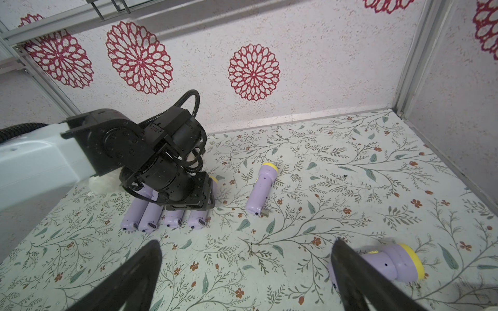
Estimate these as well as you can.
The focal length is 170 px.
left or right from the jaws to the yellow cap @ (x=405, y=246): Right
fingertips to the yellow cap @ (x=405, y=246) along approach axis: 11.4 cm
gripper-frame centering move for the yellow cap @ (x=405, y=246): 23.7 cm to the right, then 14.8 cm down
